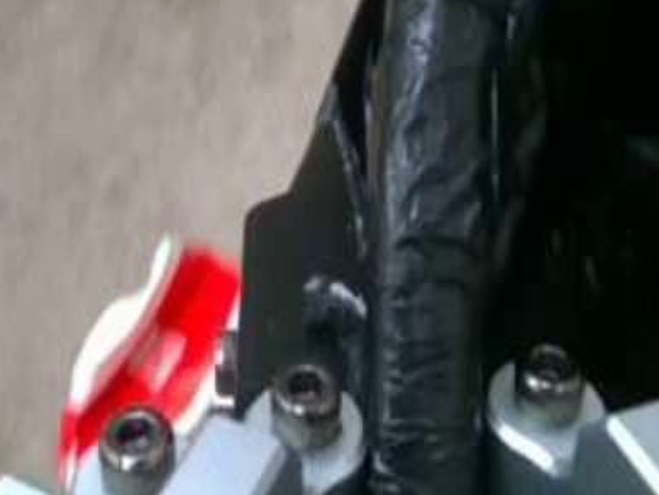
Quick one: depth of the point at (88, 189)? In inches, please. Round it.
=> 25 inches
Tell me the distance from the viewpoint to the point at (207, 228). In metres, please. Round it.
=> 0.61 metres
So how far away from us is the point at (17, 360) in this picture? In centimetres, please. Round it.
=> 56 centimetres
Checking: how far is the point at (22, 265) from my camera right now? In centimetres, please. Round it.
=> 61 centimetres
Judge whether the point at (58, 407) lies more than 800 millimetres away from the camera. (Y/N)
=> N
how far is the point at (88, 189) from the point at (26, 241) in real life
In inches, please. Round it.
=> 2 inches
